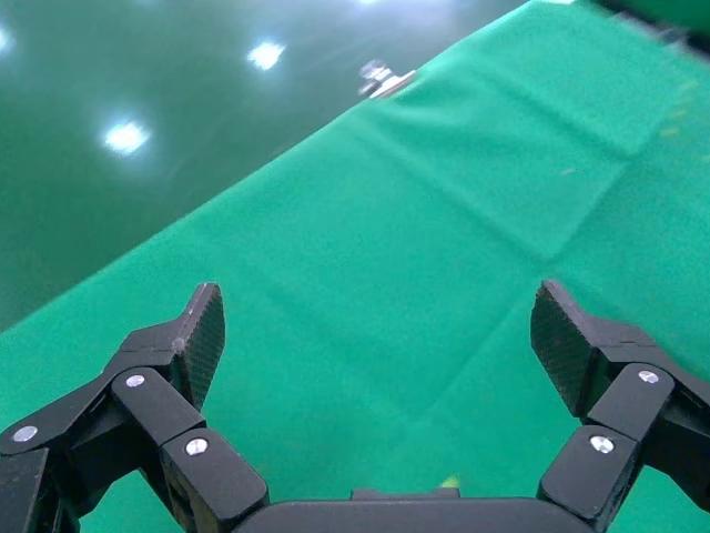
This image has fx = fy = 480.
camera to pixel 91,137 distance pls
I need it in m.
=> 0.574
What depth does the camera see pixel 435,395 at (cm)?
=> 47.8
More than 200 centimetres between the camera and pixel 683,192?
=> no
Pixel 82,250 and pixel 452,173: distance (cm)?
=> 44.4
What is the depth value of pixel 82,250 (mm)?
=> 497
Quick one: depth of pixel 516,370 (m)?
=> 0.507
